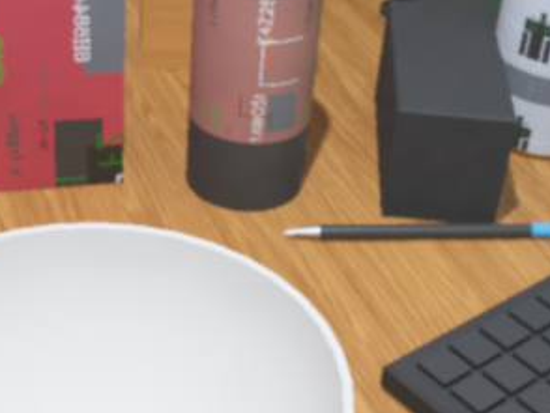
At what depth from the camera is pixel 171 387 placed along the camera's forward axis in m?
0.47

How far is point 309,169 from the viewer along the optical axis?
624 millimetres

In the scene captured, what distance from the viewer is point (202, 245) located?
0.46m

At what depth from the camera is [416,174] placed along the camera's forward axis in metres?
0.58

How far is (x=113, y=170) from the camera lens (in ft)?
1.95

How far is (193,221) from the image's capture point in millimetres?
578
